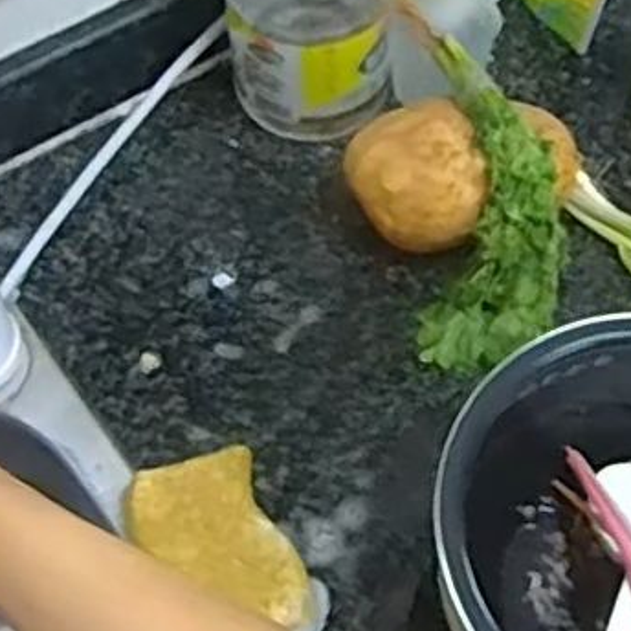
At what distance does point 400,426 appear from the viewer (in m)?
0.614

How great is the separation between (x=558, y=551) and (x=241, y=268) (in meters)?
0.253

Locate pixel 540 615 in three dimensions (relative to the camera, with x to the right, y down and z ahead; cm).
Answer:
(11.6, 15.5, 55.0)

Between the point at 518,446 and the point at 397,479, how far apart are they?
0.072 metres

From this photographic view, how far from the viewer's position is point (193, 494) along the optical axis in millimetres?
562

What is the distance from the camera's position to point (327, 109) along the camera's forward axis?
2.279 feet

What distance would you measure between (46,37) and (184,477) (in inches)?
11.35

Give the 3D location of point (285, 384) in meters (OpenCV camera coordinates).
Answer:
(-0.017, 0.040, 0.630)

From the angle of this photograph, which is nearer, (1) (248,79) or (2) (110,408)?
(2) (110,408)

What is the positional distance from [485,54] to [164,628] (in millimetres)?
479

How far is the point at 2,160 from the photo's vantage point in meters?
0.703

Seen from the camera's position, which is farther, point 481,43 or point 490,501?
point 481,43

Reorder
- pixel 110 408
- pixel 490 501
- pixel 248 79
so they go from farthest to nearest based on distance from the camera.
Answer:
pixel 248 79 → pixel 110 408 → pixel 490 501

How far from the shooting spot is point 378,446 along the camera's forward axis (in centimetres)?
60.9

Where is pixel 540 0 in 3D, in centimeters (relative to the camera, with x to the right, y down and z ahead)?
(16.0, -22.3, 76.5)

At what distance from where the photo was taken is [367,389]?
2.054 feet

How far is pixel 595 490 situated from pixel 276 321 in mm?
216

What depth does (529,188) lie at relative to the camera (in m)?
0.599

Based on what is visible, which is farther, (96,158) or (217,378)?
(96,158)

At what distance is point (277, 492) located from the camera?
0.592m

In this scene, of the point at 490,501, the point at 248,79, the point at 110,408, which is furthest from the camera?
the point at 248,79

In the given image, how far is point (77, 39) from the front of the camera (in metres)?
0.689

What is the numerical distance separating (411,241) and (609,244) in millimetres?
133
